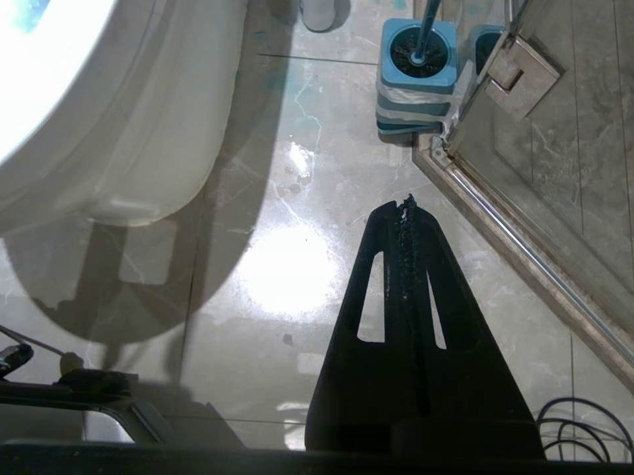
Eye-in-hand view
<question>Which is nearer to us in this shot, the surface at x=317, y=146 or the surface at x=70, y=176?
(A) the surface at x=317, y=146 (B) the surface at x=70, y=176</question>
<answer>B</answer>
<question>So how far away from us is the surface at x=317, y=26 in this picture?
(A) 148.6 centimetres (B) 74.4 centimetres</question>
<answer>B</answer>
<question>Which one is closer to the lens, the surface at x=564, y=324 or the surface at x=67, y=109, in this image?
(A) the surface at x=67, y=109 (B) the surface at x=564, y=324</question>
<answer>A</answer>
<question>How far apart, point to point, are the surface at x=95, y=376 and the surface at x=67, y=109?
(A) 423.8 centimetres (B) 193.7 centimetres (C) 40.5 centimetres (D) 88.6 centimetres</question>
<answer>C</answer>
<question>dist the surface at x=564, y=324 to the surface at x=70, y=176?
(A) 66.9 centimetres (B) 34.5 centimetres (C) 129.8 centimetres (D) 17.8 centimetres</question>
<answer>A</answer>
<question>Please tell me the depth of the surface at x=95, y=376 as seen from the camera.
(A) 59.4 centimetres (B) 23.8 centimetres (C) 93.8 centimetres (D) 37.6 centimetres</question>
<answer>A</answer>
